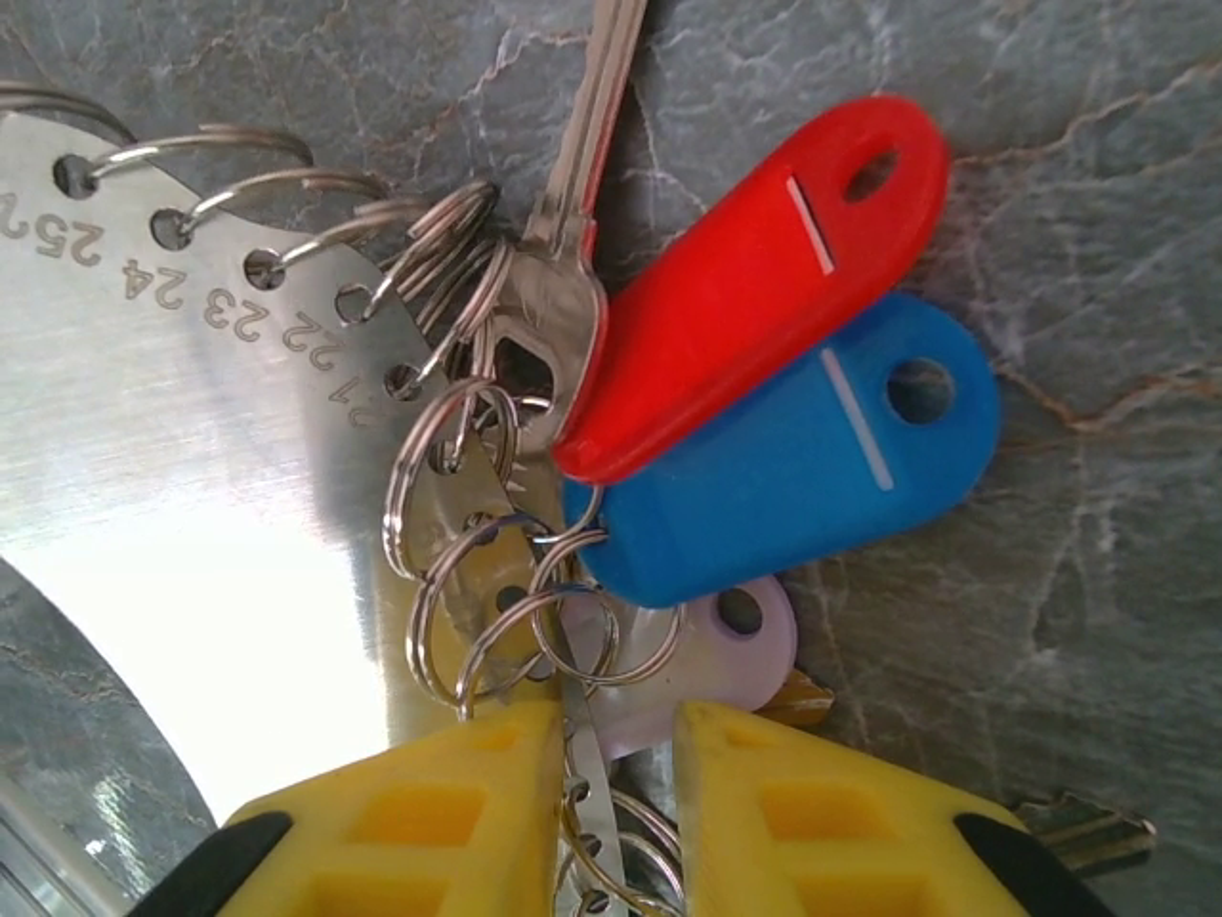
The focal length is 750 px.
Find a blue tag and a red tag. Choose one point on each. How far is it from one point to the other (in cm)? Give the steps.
Blue tag: pixel (812, 469), depth ≈ 7.1 cm
Red tag: pixel (804, 243), depth ≈ 6.5 cm
Difference in the image plane ≈ 2.0 cm
Depth difference = 7.1 − 6.5 = 0.6 cm
Straight-line distance = √(difference in the image plane² + depth difference²) = √(2.0² + 0.6²) = 2.1 cm
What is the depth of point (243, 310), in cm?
8.2
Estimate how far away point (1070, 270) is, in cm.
6.4
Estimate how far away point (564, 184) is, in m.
0.082
